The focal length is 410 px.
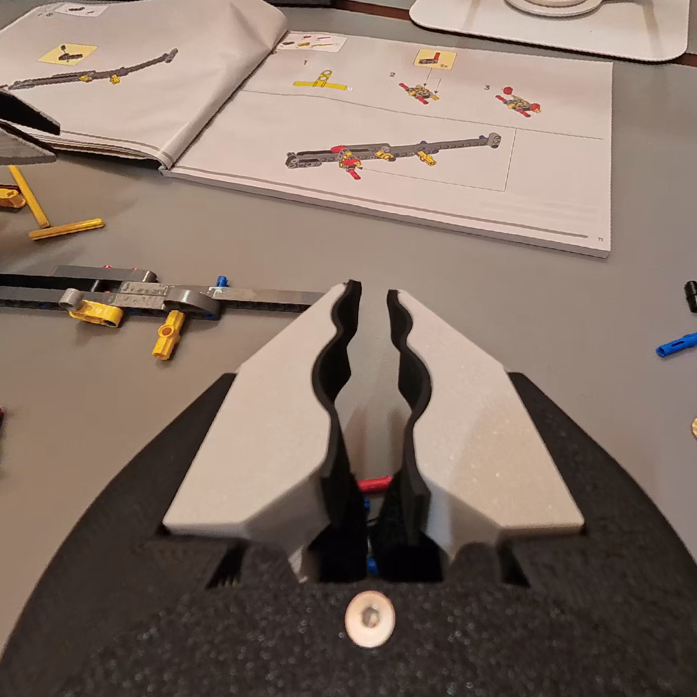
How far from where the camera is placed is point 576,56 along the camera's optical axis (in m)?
0.304

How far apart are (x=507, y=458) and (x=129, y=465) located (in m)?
0.068

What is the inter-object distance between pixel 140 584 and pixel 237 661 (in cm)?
2.0

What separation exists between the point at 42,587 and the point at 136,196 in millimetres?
253

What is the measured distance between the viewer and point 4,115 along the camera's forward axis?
214 mm

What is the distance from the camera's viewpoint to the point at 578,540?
0.060 m

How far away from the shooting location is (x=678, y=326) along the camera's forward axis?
0.600ft

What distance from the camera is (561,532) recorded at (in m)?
0.062

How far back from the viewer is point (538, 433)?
7.8cm

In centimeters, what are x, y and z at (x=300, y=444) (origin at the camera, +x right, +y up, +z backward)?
(-0.8, -1.8, -7.9)

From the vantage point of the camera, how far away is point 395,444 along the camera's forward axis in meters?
0.171

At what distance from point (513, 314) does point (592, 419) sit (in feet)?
0.193

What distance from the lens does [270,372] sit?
0.097 m

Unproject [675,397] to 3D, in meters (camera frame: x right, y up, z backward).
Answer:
(0.142, -0.021, -0.167)

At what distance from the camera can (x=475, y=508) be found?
0.065 m

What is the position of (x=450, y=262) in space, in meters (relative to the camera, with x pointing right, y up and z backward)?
(0.056, 0.047, -0.215)

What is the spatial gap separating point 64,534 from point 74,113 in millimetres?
288
